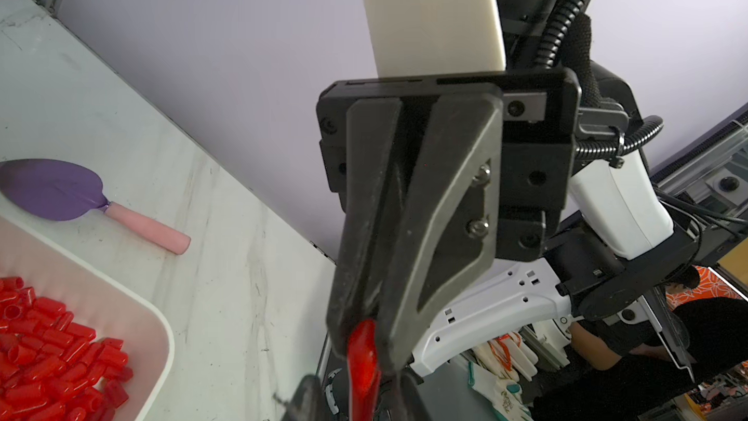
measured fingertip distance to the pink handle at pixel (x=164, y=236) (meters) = 0.437
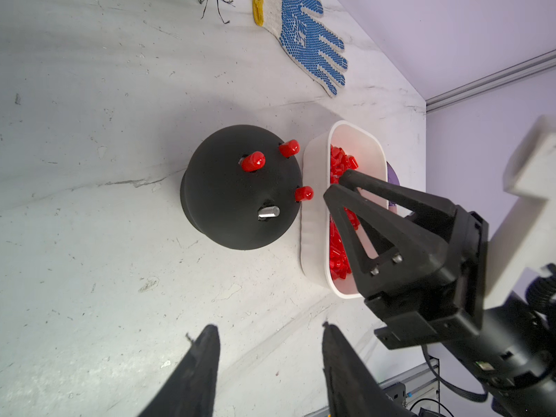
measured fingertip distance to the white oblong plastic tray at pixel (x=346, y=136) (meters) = 0.364
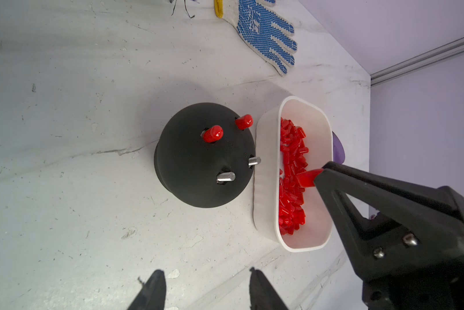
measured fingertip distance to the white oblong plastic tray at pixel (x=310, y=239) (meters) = 0.342
